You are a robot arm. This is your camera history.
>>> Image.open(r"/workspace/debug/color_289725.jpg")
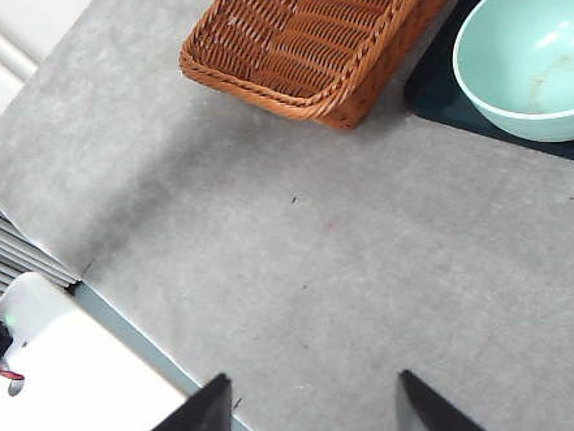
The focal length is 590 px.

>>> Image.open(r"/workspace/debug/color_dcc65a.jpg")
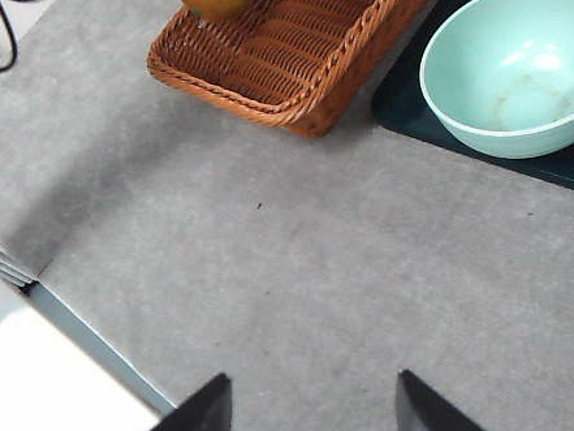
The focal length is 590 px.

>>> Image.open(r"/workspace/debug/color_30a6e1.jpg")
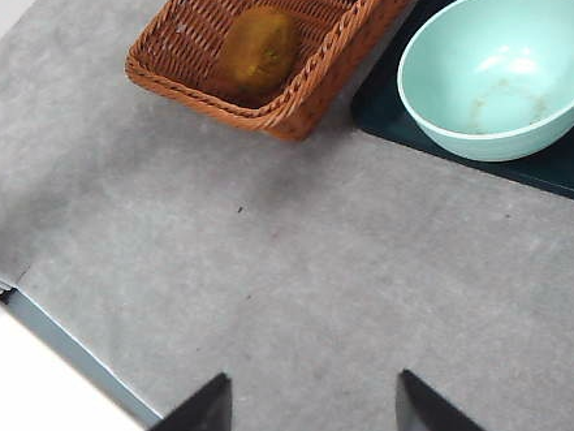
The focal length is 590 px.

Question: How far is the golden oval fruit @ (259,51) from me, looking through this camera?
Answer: Measured from the camera, the golden oval fruit @ (259,51) is 458 millimeters away.

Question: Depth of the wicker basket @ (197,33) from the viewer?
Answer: In camera coordinates, the wicker basket @ (197,33) has a depth of 537 millimeters.

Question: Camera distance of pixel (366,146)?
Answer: Looking through the camera, pixel (366,146) is about 435 millimeters away.

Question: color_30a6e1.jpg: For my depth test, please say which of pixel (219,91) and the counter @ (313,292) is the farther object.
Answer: Out of pixel (219,91) and the counter @ (313,292), the one further from the camera is pixel (219,91).

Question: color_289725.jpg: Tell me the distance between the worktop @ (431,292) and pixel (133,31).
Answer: The worktop @ (431,292) and pixel (133,31) sit about 504 millimeters from each other.

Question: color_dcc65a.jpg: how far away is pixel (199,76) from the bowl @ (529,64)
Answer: Measured point to point, the bowl @ (529,64) and pixel (199,76) are 277 millimeters apart.

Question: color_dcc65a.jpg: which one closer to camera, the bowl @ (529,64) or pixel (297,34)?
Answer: From the camera's viewpoint, the closer of the bowl @ (529,64) and pixel (297,34) is the bowl @ (529,64).

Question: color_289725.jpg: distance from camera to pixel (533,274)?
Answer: The depth at pixel (533,274) is 334 millimeters.

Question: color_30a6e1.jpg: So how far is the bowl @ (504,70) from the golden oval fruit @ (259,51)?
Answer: The segment joining the bowl @ (504,70) and the golden oval fruit @ (259,51) has a length of 180 millimeters.

